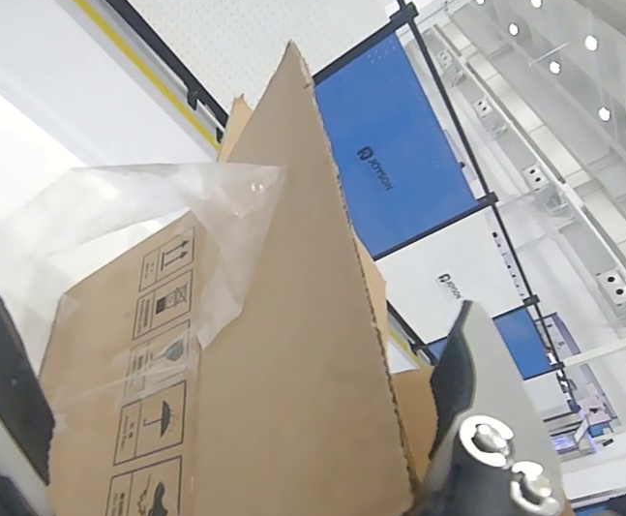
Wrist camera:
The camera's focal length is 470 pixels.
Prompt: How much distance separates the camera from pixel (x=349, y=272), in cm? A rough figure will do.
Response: 14

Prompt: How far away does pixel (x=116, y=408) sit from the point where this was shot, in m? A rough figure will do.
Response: 0.24

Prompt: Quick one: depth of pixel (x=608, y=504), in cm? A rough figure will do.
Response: 47

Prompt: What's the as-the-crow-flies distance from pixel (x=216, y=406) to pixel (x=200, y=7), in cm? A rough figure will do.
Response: 232

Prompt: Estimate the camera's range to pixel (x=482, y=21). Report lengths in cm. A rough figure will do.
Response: 681

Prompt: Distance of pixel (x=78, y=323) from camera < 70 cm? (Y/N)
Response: Y

